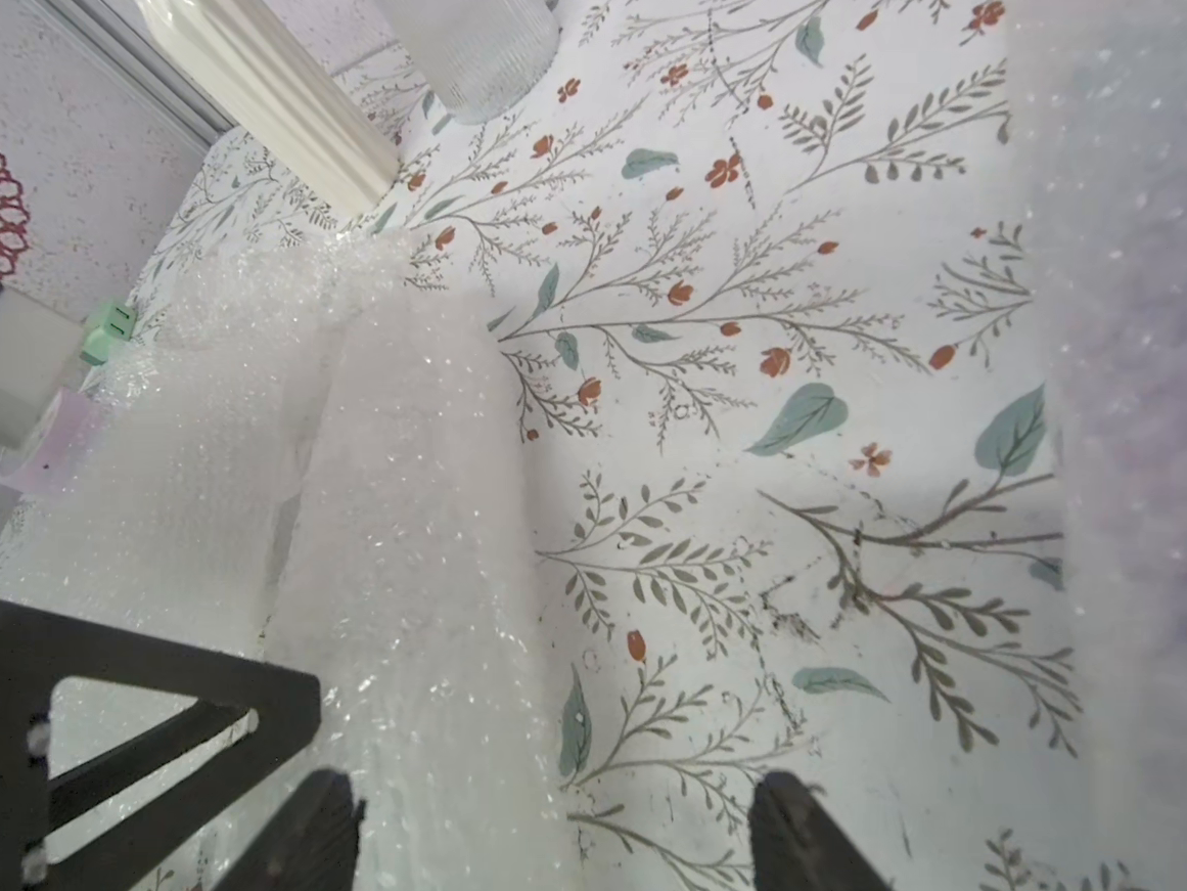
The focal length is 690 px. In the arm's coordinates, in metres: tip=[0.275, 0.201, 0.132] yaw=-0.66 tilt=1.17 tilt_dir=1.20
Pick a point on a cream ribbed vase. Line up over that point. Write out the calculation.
Cream ribbed vase: at (221, 33)
Where the gripper would land: (812, 877)
Offset right in the picture ≈ -0.203 m
Offset up in the picture ≈ 0.372 m
Picture right, in the arm's axes = (cos(yaw), sin(yaw)) = (cos(-0.66), sin(-0.66)) = (0.790, -0.613)
Picture up, in the arm's axes = (-sin(yaw), cos(yaw)) = (0.613, 0.790)
Move = offset right × picture right + offset up × picture up = -0.203 × (0.790, -0.613) + 0.372 × (0.613, 0.790) = (0.068, 0.418) m
New position = tip + move = (0.275, 0.201) + (0.068, 0.418) = (0.343, 0.619) m
Length of the move = √(0.068² + 0.418²) = 0.423 m
Already lined up (within 0.02 m)? 0.423 ≥ 0.02, so no
